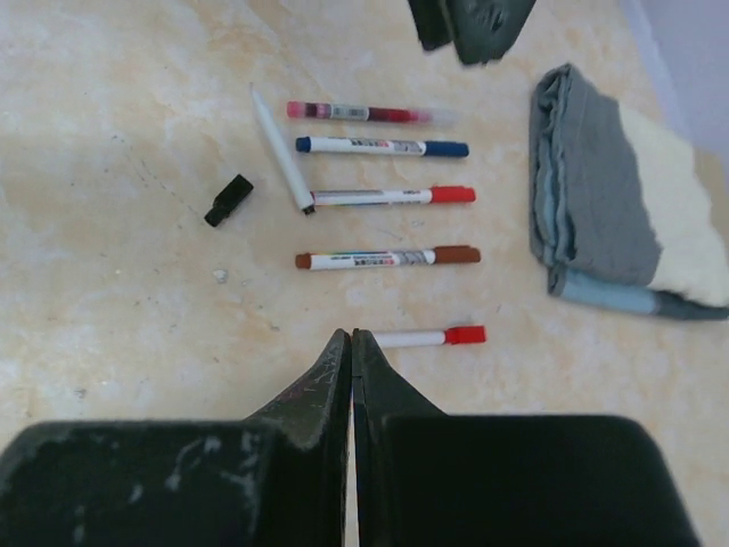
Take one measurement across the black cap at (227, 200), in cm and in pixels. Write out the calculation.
Actual size ≈ 3.5 cm
Endpoints: (207, 221), (248, 180)
Size in the image = √((248 − 207)² + (221 − 180)²) = 58 px
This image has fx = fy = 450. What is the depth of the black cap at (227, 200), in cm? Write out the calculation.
Depth = focal length × actual size ÷ size in the image = 450 × 3.5 ÷ 58 = 27.2 cm
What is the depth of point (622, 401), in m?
0.380
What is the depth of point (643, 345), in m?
0.409
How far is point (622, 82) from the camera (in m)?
0.503
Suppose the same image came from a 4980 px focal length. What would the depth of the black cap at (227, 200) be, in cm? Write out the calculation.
Depth = focal length × actual size ÷ size in the image = 4980 × 3.5 ÷ 58 = 300.5 cm
